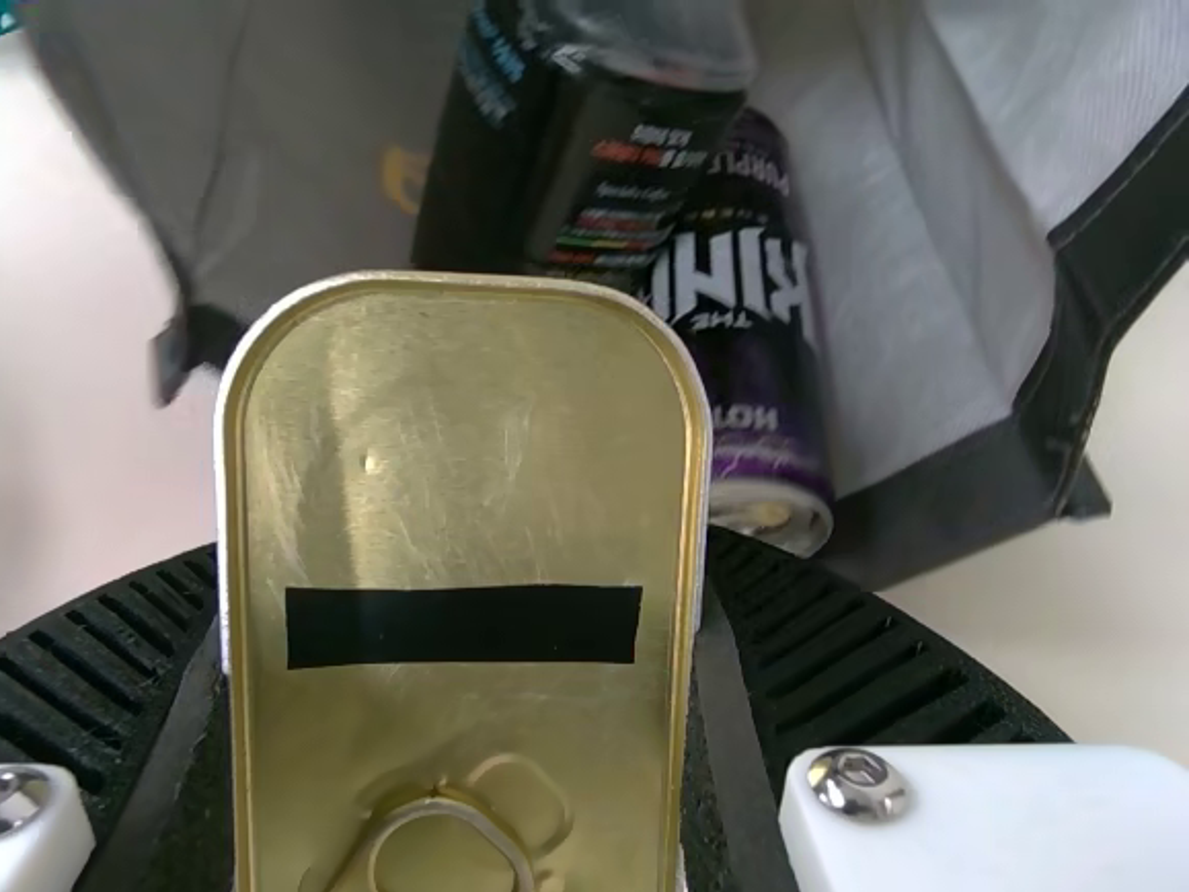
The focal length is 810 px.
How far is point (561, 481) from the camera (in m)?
0.09
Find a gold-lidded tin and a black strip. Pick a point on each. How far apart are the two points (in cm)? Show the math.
Gold-lidded tin: pixel (465, 461), depth: about 9.2 cm
Black strip: pixel (539, 625), depth: about 9.5 cm
Difference across the image: about 2.1 cm
Depth difference = 9.5 - 9.2 = 0.3 cm
Total distance = sqrt(difference across the image^2 + depth difference^2) = sqrt(2.1^2 + 0.3^2) = 2.1 cm
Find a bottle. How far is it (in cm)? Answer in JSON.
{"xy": [588, 114], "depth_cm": 18.2}
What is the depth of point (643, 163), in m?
0.20
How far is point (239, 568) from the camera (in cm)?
9.0
